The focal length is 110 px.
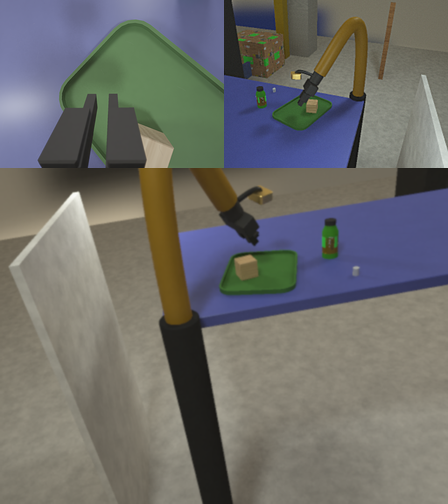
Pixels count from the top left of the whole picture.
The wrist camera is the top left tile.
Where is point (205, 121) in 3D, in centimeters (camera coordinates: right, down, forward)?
(12.4, 5.1, 15.1)

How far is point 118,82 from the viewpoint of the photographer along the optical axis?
179 millimetres

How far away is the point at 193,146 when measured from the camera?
152 mm

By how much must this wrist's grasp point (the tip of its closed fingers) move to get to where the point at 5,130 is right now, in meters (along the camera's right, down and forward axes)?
(-0.198, 0.074, 0.105)

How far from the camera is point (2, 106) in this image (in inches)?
8.92

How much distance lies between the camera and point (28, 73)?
22.0cm

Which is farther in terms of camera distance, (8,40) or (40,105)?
(8,40)

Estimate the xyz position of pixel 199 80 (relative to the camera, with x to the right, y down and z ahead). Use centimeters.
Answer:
(12.0, -0.4, 15.6)

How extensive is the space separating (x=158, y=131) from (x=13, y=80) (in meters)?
0.28

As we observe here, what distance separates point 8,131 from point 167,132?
284mm

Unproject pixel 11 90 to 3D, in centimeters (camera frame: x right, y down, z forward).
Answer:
(-20.0, 1.3, 22.5)

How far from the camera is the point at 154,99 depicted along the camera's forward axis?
0.17 m

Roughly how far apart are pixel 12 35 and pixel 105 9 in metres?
0.20

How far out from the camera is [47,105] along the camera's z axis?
0.674ft

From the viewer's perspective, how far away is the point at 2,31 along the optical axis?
24.2 centimetres

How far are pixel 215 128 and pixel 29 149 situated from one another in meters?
0.30

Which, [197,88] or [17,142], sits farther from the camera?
[17,142]

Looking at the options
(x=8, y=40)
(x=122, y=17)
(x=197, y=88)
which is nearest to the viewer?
(x=197, y=88)

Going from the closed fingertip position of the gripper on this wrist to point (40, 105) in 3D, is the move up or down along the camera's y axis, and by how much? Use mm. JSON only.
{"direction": "down", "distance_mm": 22}

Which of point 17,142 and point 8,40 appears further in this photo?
point 8,40

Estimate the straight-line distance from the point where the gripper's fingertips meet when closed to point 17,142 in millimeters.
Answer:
216

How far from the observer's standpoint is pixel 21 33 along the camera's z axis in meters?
0.23

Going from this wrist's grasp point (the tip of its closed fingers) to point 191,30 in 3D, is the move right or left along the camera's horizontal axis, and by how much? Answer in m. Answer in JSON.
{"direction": "right", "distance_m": 0.125}

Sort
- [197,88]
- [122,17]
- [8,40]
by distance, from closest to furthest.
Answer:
[197,88] < [122,17] < [8,40]

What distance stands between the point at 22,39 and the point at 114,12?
0.19m

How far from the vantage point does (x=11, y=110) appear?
0.726 ft

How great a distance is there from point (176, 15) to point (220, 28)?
0.06m
